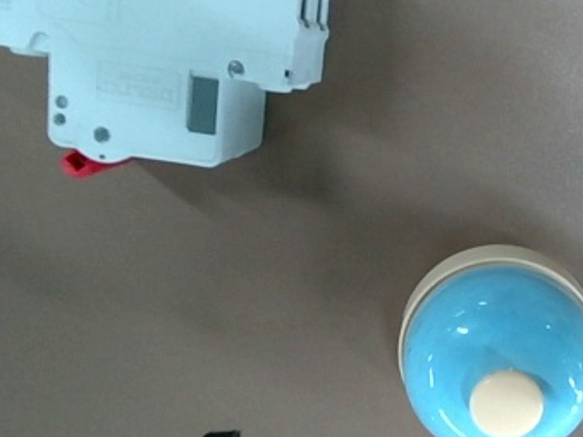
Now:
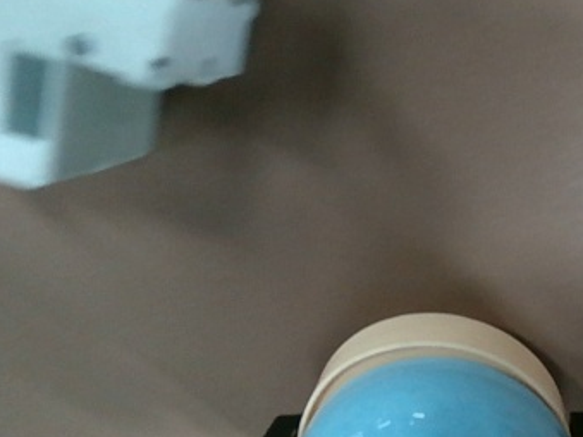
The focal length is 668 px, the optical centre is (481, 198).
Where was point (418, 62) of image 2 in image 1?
[447, 57]
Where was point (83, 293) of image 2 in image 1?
[219, 253]
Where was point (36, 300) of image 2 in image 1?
[185, 263]
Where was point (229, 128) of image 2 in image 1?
[317, 119]
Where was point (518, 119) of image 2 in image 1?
[521, 89]
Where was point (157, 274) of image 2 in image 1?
[273, 233]
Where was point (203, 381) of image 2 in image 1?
[313, 309]
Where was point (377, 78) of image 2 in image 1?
[419, 71]
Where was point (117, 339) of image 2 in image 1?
[247, 285]
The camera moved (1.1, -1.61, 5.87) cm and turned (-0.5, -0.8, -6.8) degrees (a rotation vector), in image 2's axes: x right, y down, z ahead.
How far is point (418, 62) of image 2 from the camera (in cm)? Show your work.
Same point in image 1: (447, 57)
Lens distortion: small
Without the rotation = (447, 57) rotated by (0.5, 0.8, 6.8) degrees = (474, 48)
Disparity in x = 474 - 418 = 56 px
Pixels from centre = 474 - 481 = -7 px
Depth = (focal length * move right - pixels from centre * move ahead) / disparity = (668 * 1.1 - (-7) * 5.87) / 56 = (734.8 - (-41.09)) / 56 = 775.89 / 56 = 13.9 cm
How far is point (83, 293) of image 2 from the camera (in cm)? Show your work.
Same point in image 1: (219, 253)
Lens distortion: small
Without the rotation = (219, 253) rotated by (0.5, 0.8, 6.8) degrees = (226, 216)
Disparity in x = 226 - 83 = 143 px
Pixels from centre = 226 - 481 = -255 px
Depth = (focal length * move right - pixels from centre * move ahead) / disparity = (668 * 1.1 - (-255) * 5.87) / 143 = (734.8 - (-1496.85)) / 143 = 2231.65 / 143 = 15.6 cm
